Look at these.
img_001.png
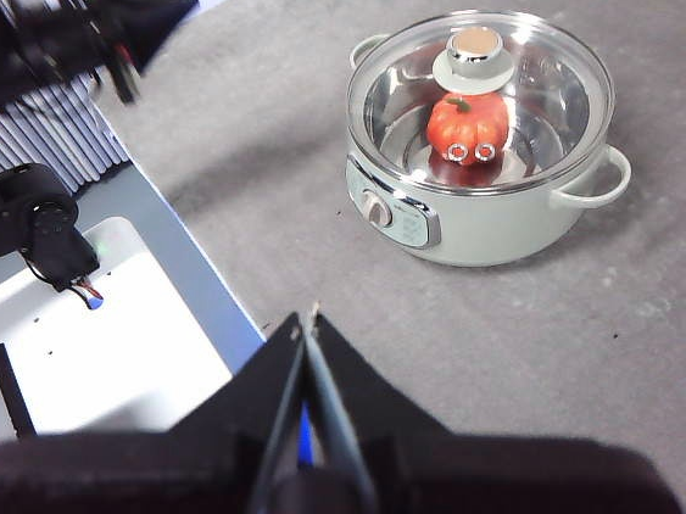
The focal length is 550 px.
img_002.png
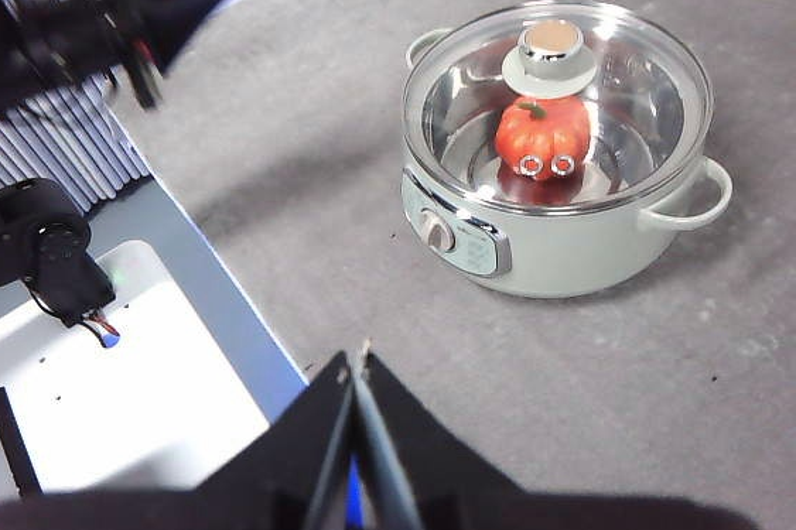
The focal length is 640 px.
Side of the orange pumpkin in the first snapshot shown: right.
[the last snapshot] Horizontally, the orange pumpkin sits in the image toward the right.
